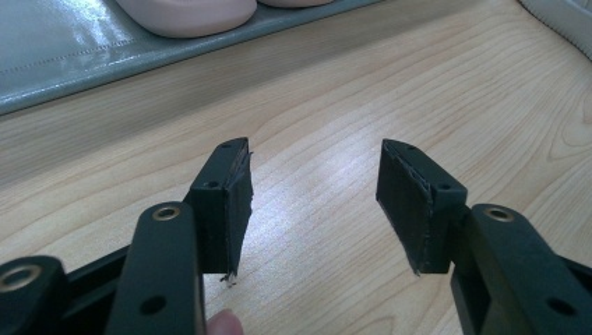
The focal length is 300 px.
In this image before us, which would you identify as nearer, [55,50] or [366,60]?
[55,50]

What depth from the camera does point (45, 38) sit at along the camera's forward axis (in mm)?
188

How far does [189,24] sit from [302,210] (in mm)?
137

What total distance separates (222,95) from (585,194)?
0.846 ft

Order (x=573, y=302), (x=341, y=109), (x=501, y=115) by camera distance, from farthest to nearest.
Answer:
(x=501, y=115) → (x=341, y=109) → (x=573, y=302)

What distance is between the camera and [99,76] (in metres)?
0.18

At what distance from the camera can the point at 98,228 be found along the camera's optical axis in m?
0.14

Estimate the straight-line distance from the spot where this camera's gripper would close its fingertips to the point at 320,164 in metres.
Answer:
0.07

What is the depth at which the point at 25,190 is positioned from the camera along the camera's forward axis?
14.2 centimetres

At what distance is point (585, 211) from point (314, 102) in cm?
19.6

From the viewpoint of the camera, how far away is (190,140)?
0.17m

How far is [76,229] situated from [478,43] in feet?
1.14

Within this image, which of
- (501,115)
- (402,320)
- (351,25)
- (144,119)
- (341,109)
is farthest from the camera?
(351,25)

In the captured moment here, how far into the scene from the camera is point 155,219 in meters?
0.07

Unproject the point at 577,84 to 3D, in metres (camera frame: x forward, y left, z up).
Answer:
(0.283, -0.264, 0.078)

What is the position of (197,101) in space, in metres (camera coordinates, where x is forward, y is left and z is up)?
(0.189, 0.061, 0.041)

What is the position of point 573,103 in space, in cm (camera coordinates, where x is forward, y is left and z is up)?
(26.5, -24.4, 5.6)

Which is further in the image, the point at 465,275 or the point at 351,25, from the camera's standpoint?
the point at 351,25

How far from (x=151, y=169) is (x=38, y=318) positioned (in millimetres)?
117

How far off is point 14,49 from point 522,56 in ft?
1.33

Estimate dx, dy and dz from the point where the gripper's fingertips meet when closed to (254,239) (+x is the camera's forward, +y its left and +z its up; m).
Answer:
(0.043, 0.025, -0.040)

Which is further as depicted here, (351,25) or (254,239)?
(351,25)

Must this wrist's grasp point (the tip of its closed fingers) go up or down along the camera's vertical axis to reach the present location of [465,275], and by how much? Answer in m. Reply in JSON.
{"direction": "down", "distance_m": 0.031}

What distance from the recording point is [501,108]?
243mm

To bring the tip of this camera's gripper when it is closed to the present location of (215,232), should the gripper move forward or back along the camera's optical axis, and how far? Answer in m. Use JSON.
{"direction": "back", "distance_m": 0.027}

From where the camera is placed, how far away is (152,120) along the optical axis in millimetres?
175

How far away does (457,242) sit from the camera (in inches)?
3.04
